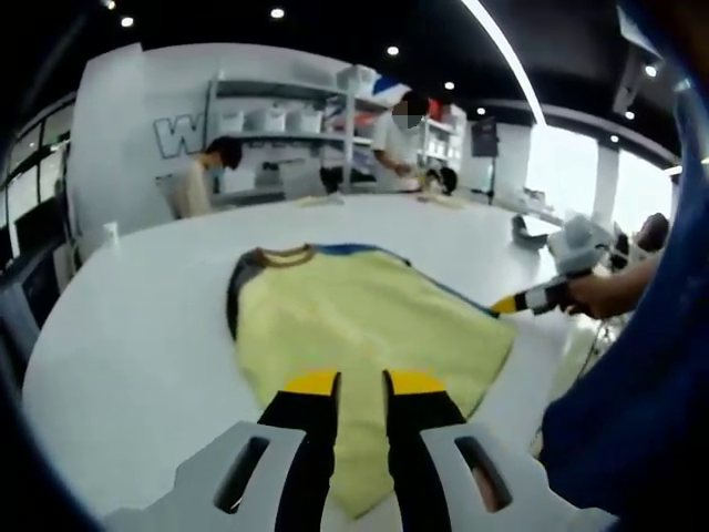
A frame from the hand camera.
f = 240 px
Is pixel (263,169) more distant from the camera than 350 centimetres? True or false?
False
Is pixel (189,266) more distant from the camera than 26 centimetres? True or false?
True
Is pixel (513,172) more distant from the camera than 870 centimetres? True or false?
False
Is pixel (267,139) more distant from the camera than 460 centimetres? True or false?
False
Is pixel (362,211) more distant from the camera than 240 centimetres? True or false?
False
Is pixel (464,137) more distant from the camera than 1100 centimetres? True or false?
False
